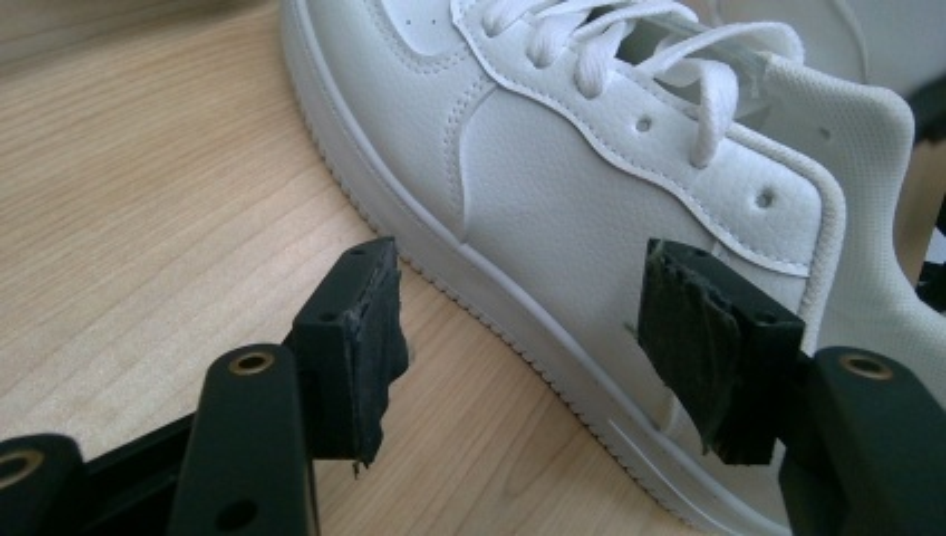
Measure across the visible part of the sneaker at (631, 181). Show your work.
Real size ~ 11.7 cm
Edge pixels: (492, 326), (782, 26)
Apparent size = sqrt((782 - 492)**2 + (326 - 26)**2) = 417 px
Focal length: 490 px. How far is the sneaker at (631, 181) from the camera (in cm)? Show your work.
Depth = focal length * real size / apparent size = 490 * 11.7 / 417 = 13.7 cm
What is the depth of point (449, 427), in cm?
15.9
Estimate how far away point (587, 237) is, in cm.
12.8
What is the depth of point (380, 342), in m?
0.09
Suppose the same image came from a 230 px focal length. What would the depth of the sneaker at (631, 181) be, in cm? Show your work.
Depth = focal length * real size / apparent size = 230 * 11.7 / 417 = 6.5 cm
